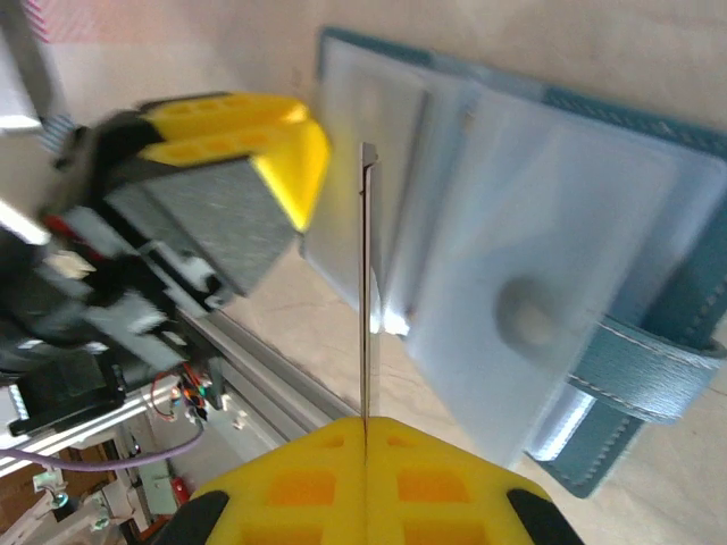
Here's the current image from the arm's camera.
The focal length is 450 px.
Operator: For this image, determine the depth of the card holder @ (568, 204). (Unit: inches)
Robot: The card holder @ (568, 204) sits about 4.4in away.
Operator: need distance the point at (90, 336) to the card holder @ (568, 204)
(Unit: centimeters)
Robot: Best guess: 17.5cm.
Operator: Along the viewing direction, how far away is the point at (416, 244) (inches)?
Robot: 6.4in from the camera.
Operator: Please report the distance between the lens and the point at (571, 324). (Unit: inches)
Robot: Close to 4.4in.
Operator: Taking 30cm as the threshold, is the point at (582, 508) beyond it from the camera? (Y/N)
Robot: N
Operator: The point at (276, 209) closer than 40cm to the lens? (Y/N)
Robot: Y
